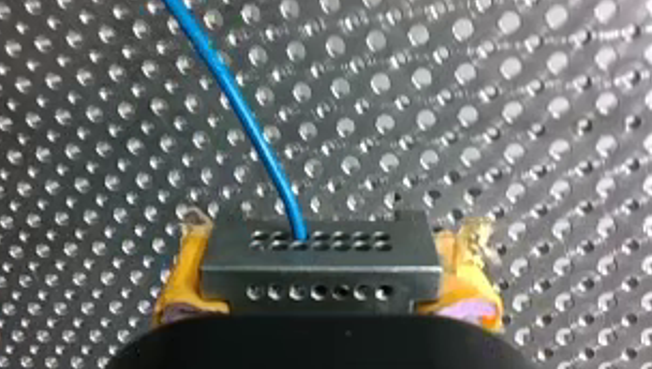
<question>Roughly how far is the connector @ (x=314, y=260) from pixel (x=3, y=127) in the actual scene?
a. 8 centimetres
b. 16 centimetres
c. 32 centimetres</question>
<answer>c</answer>
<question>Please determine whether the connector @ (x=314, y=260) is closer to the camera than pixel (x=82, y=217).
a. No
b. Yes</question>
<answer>b</answer>
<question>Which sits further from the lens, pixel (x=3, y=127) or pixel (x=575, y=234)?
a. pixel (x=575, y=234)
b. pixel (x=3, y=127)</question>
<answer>b</answer>
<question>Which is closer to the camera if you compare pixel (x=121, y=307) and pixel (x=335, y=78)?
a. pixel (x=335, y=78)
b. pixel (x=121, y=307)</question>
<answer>a</answer>
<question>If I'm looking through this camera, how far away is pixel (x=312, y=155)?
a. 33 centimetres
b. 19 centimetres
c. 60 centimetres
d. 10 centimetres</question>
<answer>a</answer>
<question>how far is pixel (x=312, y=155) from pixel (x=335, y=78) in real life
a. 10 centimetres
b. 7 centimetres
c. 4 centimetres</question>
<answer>c</answer>
